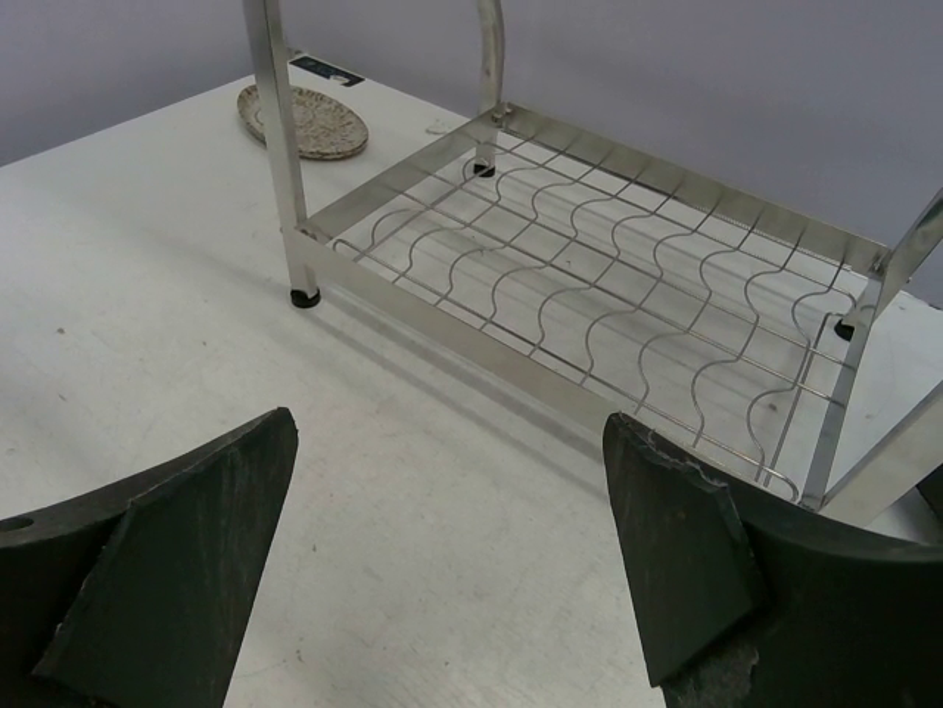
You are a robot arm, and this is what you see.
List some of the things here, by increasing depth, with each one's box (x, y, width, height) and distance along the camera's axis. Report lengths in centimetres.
1. metal wire rack: [243, 0, 700, 509]; 51.0 cm
2. speckled stone plate: [237, 84, 131, 77]; 64.2 cm

